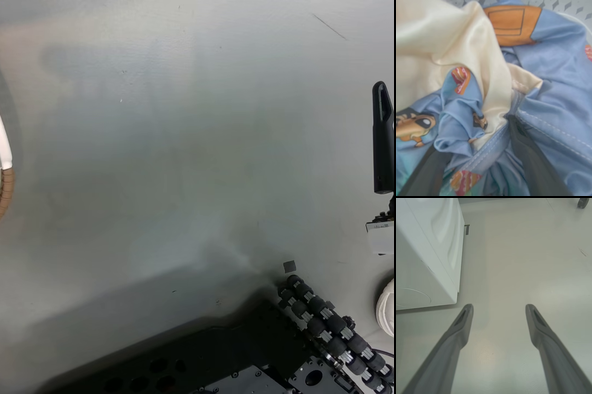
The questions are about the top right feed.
Question: Determine whether the point at <591, 23> is located at a distance greater than 5 cm from the camera.
Answer: Yes

Question: Determine whether the point at <575, 8> is located at a distance greater than 20 cm from the camera.
Answer: No

Question: Can you tell how far the point at <582, 13> is from the camera? Tell me briefly.
Answer: 9.7 cm, roughly.

Question: Could you tell me how far apart the point at <582, 13> and the point at <591, 23> really are? Tell me briefly.
Answer: 0.9 cm or so.

Question: For this image, determine the depth of the point at <583, 10>. Tell me briefly.
Answer: 9.5 cm, roughly.

Question: Measure how far the point at <583, 10> and the point at <575, 8> are from each other. Tell me briefly.
Answer: The distance is about 0.5 cm.

